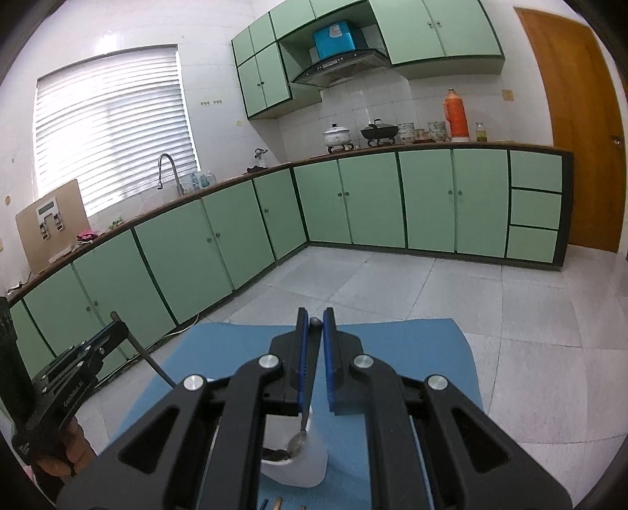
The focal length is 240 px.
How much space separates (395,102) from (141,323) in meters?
2.484

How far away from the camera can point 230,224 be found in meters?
1.579

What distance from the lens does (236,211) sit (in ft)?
5.274

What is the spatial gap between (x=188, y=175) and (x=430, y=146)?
6.144 ft

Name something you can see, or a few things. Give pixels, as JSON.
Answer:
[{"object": "thin spoon", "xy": [305, 392]}]

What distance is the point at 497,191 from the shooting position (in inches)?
42.79

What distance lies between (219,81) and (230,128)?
0.563 m

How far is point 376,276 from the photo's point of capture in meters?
1.544

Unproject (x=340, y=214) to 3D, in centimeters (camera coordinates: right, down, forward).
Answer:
(19.9, -34.1, 190.9)

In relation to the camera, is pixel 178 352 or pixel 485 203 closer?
pixel 178 352

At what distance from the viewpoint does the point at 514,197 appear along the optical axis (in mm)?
1026

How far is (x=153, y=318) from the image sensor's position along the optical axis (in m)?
1.212

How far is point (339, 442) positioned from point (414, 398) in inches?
10.03

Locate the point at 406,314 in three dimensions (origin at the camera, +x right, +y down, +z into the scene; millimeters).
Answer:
(462, 291, 1140)

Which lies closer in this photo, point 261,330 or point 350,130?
point 261,330

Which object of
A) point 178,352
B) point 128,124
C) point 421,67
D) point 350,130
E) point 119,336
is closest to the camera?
point 119,336

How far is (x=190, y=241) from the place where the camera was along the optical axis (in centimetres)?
136.0

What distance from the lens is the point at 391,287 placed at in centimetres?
138.8
